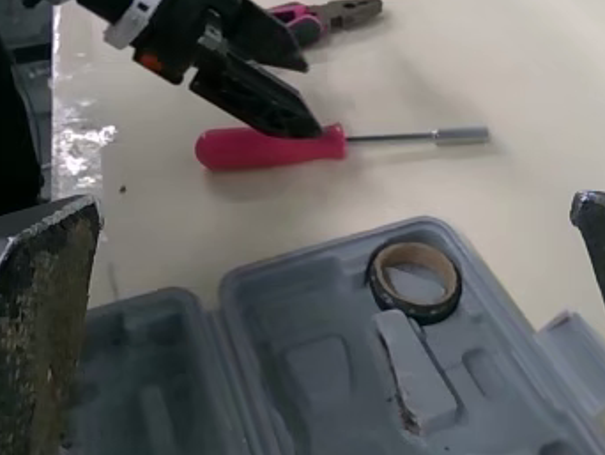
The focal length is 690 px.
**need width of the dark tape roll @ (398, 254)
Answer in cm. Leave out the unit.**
4.3

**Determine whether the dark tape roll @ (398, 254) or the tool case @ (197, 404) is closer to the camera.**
tool case

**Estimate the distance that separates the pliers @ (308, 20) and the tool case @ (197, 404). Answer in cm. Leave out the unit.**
29.9

